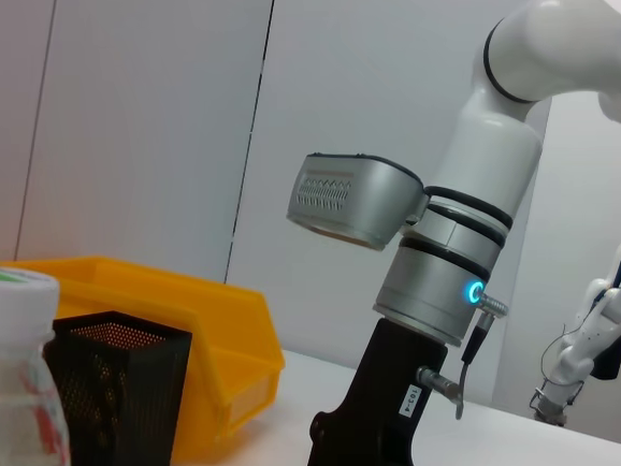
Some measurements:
straight-line distance the surface at (43, 307) to the surface at (533, 108): 0.78 meters
the surface at (139, 207)/the surface at (582, 422) farther from lens: The surface at (582, 422)
lens-to-surface at (43, 307) distance: 0.22 meters
distance from the surface at (129, 323) to the surface at (582, 422): 2.42 meters
distance the surface at (139, 207) to the surface at (545, 358): 1.79 meters
distance from camera to the surface at (545, 358): 2.19 meters
lens-to-surface at (129, 323) distance: 0.50 meters
depth of the surface at (159, 132): 0.77 meters
